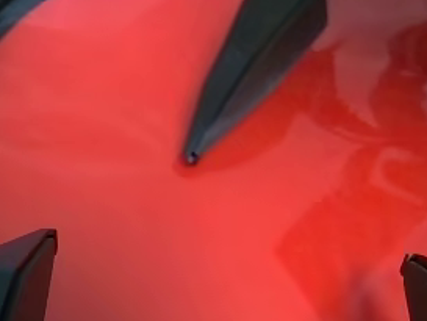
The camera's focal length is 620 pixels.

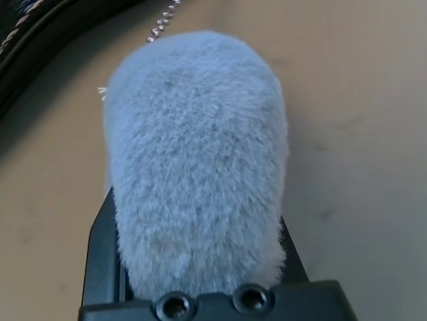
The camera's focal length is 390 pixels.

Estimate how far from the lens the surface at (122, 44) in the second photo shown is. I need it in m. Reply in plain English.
The surface at (122, 44) in the second photo shown is at a depth of 0.189 meters.
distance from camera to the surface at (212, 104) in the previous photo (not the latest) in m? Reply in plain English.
The surface at (212, 104) in the previous photo (not the latest) has a depth from the camera of 0.175 meters.
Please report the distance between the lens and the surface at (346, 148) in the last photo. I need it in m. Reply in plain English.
The distance from the camera to the surface at (346, 148) in the last photo is 0.172 meters.
